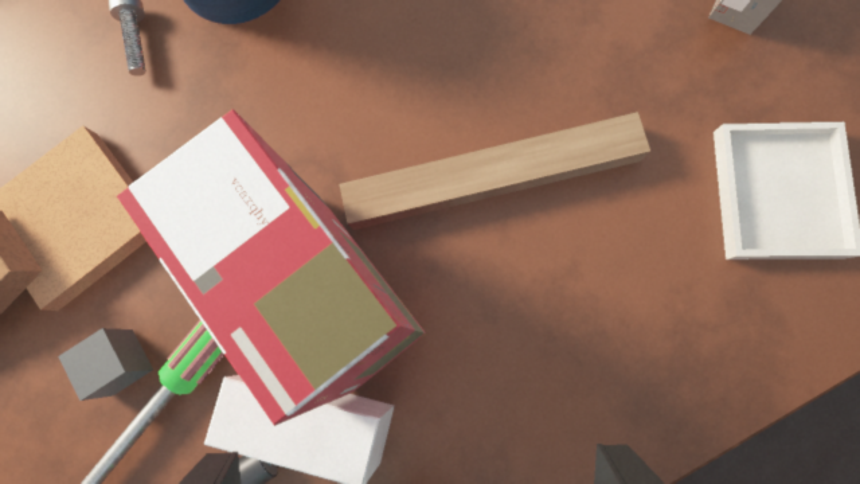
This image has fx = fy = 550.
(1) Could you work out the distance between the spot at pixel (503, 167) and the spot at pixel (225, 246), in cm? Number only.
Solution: 16.3
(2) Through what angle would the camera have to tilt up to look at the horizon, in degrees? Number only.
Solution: 79
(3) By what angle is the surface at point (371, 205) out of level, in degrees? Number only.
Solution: 0
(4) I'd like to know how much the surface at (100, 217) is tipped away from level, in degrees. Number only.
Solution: 0
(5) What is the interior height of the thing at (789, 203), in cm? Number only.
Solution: 0.8
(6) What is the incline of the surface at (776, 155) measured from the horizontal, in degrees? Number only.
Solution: 0
